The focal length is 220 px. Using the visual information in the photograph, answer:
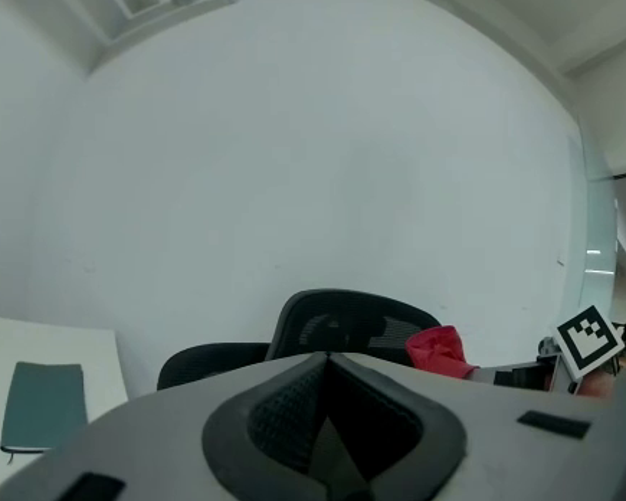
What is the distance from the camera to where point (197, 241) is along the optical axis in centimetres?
56.2

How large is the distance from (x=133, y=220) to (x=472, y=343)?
3.963 ft

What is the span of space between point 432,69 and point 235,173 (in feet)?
2.796

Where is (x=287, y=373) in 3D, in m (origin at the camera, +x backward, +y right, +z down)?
(-0.085, -0.011, 0.052)

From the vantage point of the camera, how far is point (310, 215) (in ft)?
1.948

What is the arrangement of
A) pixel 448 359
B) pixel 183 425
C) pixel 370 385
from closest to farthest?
pixel 183 425 → pixel 370 385 → pixel 448 359

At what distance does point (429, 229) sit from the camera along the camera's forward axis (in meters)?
0.632

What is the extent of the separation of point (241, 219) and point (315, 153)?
283 mm

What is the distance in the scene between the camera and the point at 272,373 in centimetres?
8.5

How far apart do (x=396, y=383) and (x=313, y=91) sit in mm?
757

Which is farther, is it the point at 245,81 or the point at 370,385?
the point at 245,81

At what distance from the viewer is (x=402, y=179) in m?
0.622

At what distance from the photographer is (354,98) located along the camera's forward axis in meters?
0.604

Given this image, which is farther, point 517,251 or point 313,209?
point 517,251

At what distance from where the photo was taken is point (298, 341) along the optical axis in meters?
0.227

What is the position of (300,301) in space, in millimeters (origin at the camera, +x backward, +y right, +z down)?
(-245, -15, 59)

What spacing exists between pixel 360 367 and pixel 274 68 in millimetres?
819

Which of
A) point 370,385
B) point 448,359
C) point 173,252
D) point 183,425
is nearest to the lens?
point 183,425

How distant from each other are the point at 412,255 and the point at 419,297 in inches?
5.36

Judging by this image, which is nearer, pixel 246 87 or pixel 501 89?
pixel 246 87

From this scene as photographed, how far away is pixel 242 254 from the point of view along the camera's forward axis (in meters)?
0.575

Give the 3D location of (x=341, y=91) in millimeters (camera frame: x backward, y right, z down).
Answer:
(-600, 87, -513)

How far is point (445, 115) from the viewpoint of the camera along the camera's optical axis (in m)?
0.640
